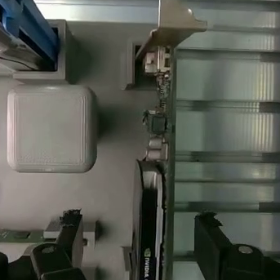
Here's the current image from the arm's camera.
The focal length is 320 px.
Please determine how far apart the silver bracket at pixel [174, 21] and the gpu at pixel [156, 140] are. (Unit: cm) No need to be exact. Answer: I'd say 7 cm.
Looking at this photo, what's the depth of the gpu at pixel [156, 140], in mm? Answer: I'd say 175 mm.
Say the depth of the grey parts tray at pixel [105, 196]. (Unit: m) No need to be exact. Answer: Depth: 0.25 m.
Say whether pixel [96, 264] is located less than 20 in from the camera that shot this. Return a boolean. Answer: true
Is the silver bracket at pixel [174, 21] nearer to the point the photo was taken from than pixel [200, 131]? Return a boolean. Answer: true
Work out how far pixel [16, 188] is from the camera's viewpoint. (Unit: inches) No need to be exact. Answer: Estimated at 9 in.
